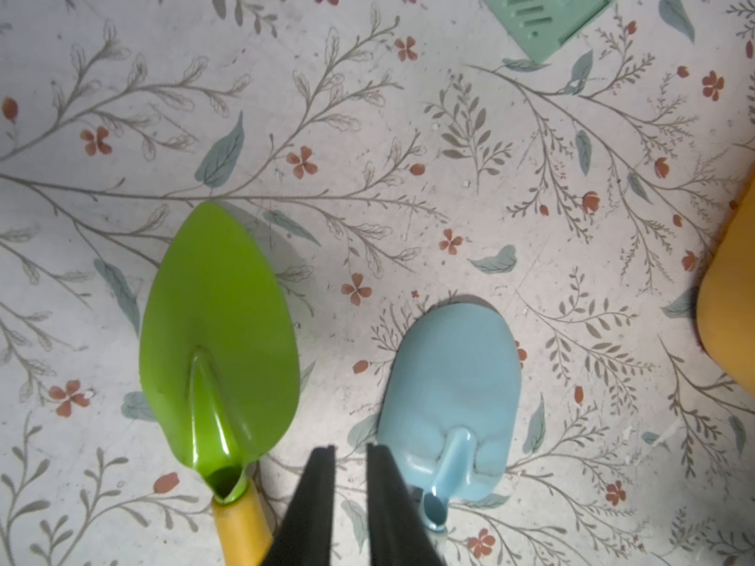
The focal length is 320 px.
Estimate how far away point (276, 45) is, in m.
0.147
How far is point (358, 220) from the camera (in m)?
0.155
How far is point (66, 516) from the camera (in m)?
0.136
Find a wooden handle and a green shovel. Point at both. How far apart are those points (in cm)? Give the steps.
Wooden handle: pixel (244, 533), depth ≈ 11.8 cm
Green shovel: pixel (200, 376), depth ≈ 11.2 cm
Difference in the image plane ≈ 5.8 cm
Depth difference = 11.8 - 11.2 = 0.6 cm
Total distance = sqrt(difference in the image plane^2 + depth difference^2) = sqrt(5.8^2 + 0.6^2) = 5.8 cm
